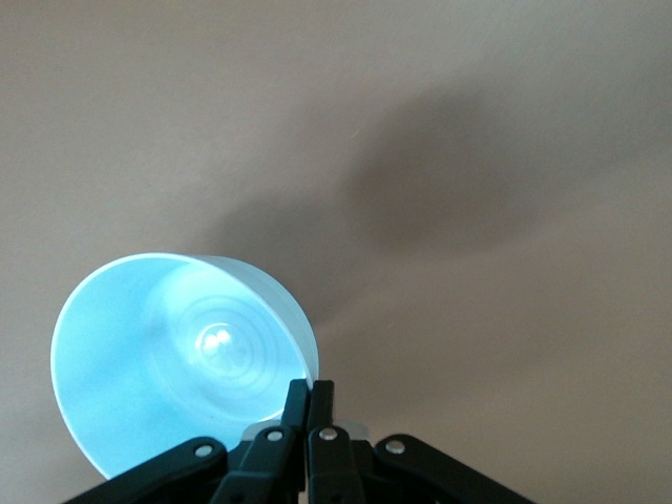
camera distance: the spot at [467, 182] less than the blue bowl located at [177, 357]? Answer: No
Report the depth value at the spot at [537, 288]. (in inches) Answer: About 12.1 in
The spot at [143, 399] — depth in inches? Answer: About 7.9 in
Between the blue bowl located at [177, 357] and the spot at [232, 46], how far is it in inches? Answer: About 8.3 in
camera to the spot at [331, 295] longer than camera to the spot at [232, 46]? Answer: Yes
Depth to the spot at [130, 47], please. (in inches) Answer: About 11.6 in
